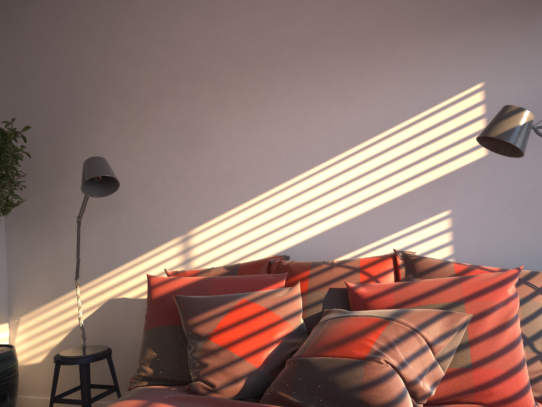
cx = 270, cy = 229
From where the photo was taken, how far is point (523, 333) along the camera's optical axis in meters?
1.93

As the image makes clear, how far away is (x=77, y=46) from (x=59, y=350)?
6.97 feet

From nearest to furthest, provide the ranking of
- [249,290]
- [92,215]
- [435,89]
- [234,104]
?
[249,290], [435,89], [234,104], [92,215]

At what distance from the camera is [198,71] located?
116 inches

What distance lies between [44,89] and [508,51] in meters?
2.99

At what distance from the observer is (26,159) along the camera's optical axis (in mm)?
3401

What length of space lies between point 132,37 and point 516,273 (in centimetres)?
268

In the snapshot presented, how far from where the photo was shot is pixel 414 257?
2.31 meters

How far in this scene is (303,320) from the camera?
2179mm

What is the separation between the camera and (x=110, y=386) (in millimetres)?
2993

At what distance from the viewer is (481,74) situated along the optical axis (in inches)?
94.8

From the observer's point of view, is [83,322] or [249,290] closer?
[249,290]

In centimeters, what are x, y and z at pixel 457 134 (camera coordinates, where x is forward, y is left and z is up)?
(245, -97, 49)

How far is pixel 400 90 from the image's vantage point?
2.54m

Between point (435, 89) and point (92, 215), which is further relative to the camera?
point (92, 215)

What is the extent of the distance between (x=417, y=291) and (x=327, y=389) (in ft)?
2.14

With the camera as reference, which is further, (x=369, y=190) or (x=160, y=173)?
(x=160, y=173)

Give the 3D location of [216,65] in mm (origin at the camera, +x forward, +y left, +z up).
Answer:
(2903, 339, 1014)

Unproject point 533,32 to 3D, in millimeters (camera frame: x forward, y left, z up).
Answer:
(2332, -1308, 980)

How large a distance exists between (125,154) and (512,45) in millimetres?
2351

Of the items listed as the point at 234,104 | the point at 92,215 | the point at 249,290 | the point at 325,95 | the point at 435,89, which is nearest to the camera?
the point at 249,290

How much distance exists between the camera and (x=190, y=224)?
2964mm

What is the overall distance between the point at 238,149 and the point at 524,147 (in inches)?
62.0
